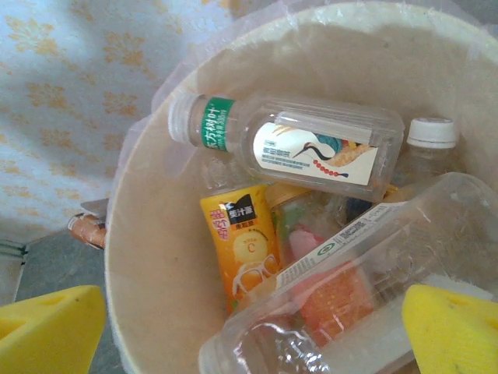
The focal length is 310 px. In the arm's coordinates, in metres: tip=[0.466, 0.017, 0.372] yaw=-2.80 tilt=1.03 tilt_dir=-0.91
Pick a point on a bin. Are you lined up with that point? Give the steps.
Bin: pixel (417, 60)
Spot straight below the gripper: (314, 315)
Gap right in the image ≈ 0.080 m
Gap up in the image ≈ 0.152 m
Image right, in the arm's axes = (cos(yaw), sin(yaw)) = (cos(-2.80), sin(-2.80)) = (-0.942, -0.335)
Image up, in the arm's axes = (-sin(yaw), cos(yaw)) = (0.335, -0.942)
Move = gap right · image right + gap up · image up = 0.080 · (-0.942, -0.335) + 0.152 · (0.335, -0.942) = (-0.024, -0.170) m
Target = tip + move = (0.466, 0.017) + (-0.024, -0.170) = (0.442, -0.153) m
Length of the move = √((-0.024)² + (-0.170)²) = 0.172 m
Lined up (within 0.02 m)? 0.172 ≥ 0.02, so no
